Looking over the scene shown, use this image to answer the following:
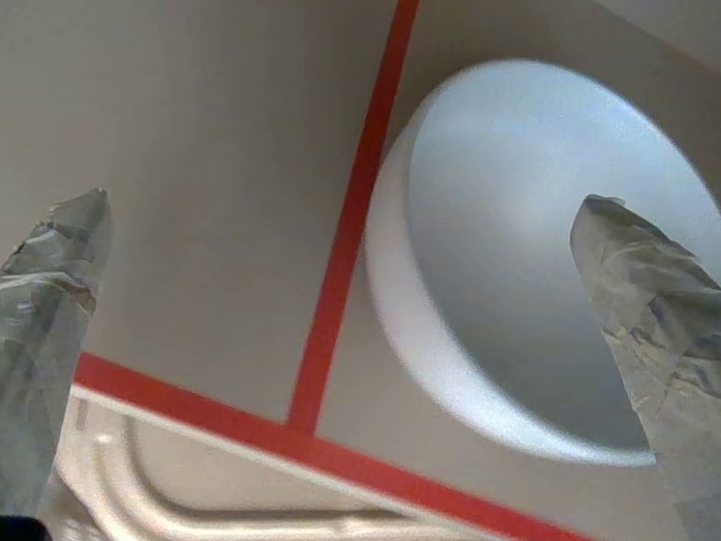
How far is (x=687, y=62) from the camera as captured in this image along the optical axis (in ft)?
1.17

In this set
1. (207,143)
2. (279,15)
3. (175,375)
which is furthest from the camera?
(279,15)

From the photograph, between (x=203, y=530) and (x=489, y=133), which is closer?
(x=489, y=133)

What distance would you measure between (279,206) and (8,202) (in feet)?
0.28

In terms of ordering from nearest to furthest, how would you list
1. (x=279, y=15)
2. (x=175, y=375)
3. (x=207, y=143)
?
(x=175, y=375) → (x=207, y=143) → (x=279, y=15)

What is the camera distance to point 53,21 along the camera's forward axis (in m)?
0.19

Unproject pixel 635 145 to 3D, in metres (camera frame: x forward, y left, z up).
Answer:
(0.208, -0.086, 0.040)

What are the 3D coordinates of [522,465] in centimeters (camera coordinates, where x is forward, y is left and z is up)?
(22.1, -5.3, -6.6)

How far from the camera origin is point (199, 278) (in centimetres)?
19.0

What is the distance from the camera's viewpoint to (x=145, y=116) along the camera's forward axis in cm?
19.9

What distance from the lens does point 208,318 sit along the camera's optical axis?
0.616 ft

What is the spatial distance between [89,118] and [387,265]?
0.11 metres

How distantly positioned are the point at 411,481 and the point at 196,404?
0.236ft

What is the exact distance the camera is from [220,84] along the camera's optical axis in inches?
8.52

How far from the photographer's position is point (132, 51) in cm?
20.4

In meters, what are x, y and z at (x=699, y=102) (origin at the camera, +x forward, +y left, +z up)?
(0.346, -0.176, 0.089)

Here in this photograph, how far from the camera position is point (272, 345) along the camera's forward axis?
194 mm

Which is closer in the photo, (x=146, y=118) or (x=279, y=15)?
(x=146, y=118)

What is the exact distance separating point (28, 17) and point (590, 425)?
209mm

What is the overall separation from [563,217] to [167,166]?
134 millimetres

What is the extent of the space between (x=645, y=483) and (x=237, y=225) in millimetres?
174

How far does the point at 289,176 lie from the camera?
0.714ft

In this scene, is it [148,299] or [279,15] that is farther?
[279,15]
